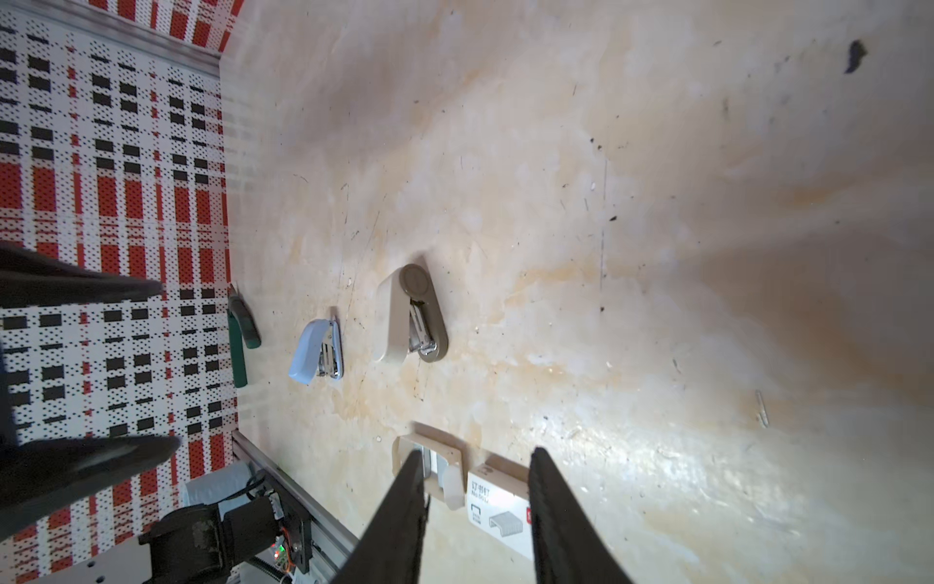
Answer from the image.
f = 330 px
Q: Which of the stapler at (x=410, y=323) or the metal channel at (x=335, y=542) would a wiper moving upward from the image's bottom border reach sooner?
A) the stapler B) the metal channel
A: B
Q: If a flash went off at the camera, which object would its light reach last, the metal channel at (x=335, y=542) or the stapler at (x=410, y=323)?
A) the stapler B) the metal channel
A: B
